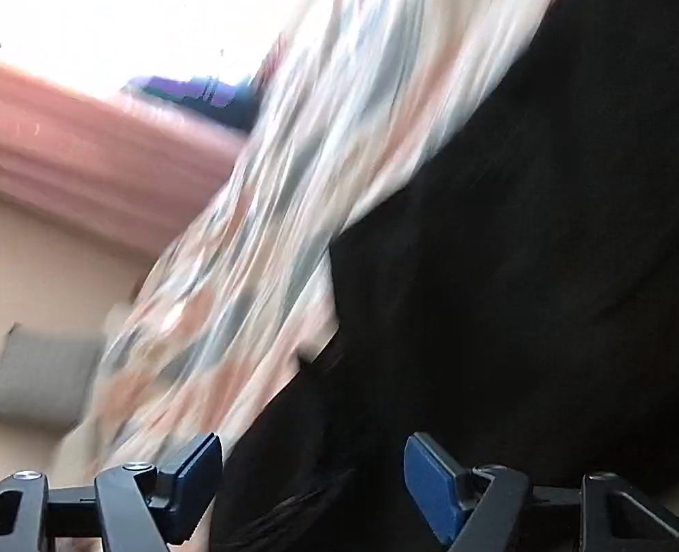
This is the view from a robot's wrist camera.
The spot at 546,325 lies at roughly 174 mm from the camera.
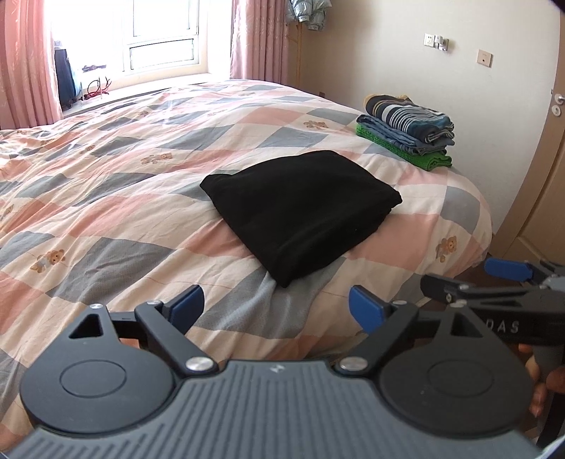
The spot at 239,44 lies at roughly 1509 mm from the camera.
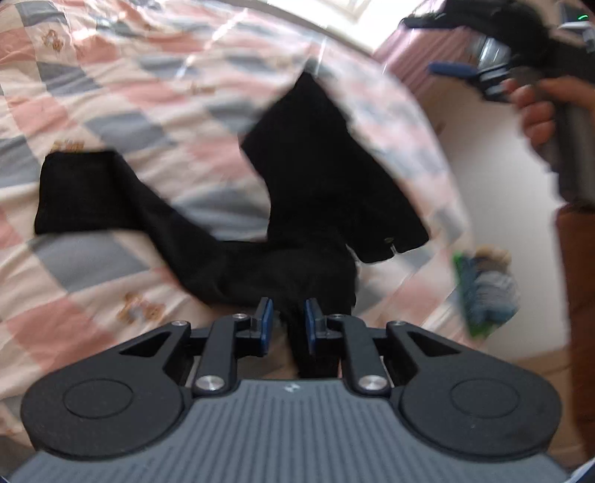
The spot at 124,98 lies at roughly 318 mm from the camera.
